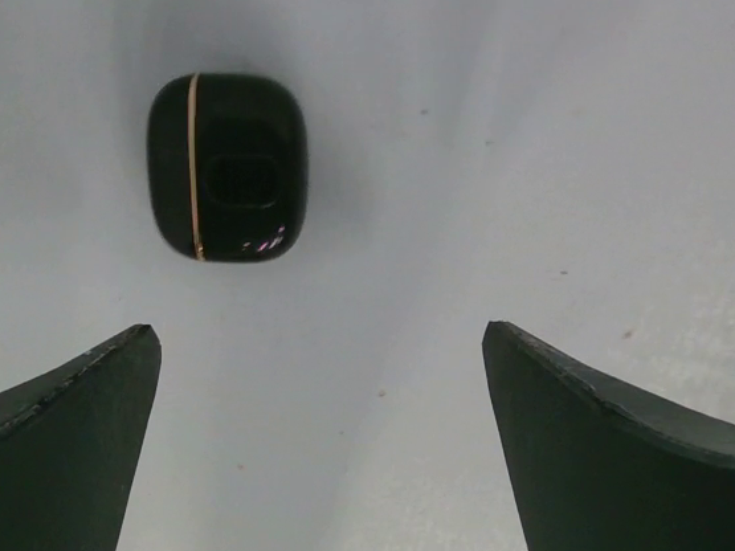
[INFO] depth order pixel [499, 398] vs pixel [72, 129] - farther: Pixel [72, 129]
[INFO] depth at pixel [35, 201]: 172 millimetres
[INFO] pixel [499, 398] distance from pixel [72, 129]: 143 millimetres
[INFO] distance from camera to pixel [537, 0]: 160 millimetres
